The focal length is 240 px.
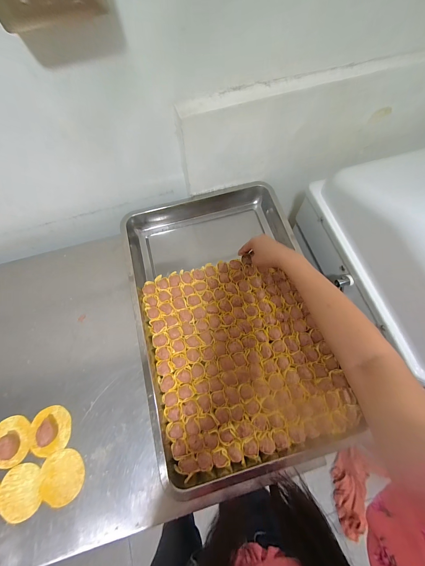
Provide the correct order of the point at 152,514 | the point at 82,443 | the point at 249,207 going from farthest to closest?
1. the point at 249,207
2. the point at 82,443
3. the point at 152,514

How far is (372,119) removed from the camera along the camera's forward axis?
1.809 ft

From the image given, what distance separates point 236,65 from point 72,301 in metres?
0.58

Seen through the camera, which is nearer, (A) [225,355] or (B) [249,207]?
(A) [225,355]

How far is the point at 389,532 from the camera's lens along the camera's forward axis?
0.17m

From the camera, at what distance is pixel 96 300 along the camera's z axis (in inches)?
22.23

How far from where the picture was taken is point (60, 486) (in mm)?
439

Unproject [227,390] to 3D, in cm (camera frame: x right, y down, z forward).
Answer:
(2.9, 20.6, 46.6)

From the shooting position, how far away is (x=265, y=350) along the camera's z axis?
489 mm

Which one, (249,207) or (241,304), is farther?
(249,207)

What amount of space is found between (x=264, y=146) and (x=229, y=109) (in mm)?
121

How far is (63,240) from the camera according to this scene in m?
0.64

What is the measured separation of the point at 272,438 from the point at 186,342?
23.3 cm

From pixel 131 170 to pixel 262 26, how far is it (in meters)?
0.34

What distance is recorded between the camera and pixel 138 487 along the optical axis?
1.434ft

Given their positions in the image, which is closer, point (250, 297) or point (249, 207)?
point (250, 297)

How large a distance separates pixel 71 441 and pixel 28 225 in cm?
48.6

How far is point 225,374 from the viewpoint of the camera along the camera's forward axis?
0.48 metres

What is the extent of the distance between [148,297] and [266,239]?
28.1 centimetres

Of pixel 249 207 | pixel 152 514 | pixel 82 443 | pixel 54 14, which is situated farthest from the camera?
pixel 249 207

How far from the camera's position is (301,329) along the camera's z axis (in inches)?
19.76

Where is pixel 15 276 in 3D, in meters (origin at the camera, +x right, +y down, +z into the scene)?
(-0.481, -0.017, 0.594)

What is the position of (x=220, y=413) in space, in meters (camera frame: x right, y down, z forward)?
(0.014, 0.241, 0.448)
